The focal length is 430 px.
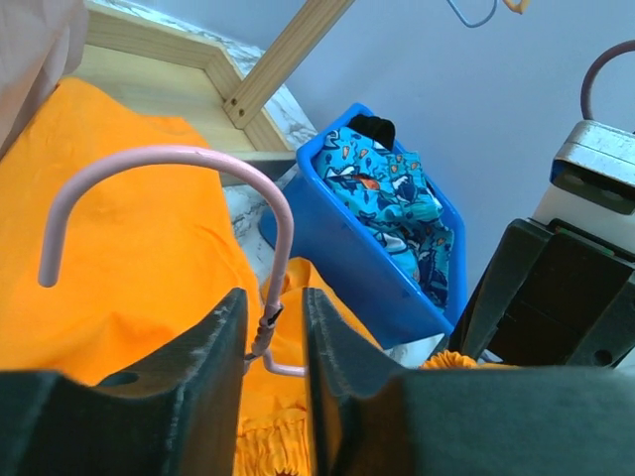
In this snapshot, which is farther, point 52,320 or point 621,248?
point 52,320

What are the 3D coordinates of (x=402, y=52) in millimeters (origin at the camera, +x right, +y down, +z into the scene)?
(164, -363, 847)

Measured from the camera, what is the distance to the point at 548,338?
0.240 m

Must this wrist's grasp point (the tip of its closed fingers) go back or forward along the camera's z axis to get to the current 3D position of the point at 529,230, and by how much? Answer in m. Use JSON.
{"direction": "forward", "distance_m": 0.085}

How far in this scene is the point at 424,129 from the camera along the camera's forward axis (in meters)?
0.851

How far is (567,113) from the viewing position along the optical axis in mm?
735

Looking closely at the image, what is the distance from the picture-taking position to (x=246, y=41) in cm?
90.9

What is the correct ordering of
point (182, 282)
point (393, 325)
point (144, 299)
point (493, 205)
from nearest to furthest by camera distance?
point (144, 299) → point (182, 282) → point (393, 325) → point (493, 205)

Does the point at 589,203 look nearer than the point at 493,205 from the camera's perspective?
Yes

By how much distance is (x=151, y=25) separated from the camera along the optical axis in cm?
56.1

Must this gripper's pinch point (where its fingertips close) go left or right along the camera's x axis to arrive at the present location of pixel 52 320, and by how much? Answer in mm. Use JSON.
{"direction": "left", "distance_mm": 165}

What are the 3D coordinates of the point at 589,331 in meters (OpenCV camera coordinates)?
(0.140, 0.049, 0.226)

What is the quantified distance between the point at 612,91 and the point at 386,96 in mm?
378

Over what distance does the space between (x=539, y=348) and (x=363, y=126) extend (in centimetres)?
50.7

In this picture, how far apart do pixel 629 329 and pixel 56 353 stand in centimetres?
33.5

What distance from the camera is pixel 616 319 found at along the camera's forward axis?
21.9 centimetres

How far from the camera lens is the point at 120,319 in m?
0.322

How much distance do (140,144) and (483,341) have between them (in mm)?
321

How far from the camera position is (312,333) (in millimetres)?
101

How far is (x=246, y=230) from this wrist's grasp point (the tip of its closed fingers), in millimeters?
409

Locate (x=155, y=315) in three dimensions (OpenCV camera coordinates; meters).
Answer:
(-0.132, 0.063, 0.341)

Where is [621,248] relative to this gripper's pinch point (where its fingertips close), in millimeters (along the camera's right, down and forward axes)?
(169, -15, 75)

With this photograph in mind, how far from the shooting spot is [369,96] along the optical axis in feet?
2.934

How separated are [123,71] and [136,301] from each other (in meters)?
0.349

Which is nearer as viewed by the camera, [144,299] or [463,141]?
[144,299]

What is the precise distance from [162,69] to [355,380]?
63.9 centimetres

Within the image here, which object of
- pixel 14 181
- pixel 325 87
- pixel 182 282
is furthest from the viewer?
pixel 325 87
